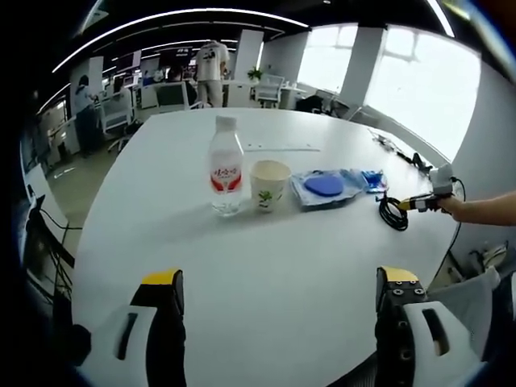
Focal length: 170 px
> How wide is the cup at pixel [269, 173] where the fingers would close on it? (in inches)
My estimate is 2.3 in.
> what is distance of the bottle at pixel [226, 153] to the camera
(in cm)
About 21.9 cm.
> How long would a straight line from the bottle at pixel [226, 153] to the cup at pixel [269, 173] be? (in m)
About 0.108 m apart.
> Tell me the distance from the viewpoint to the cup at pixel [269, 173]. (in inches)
12.2 in, roughly.
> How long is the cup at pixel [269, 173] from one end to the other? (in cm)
That's around 9.7 cm.
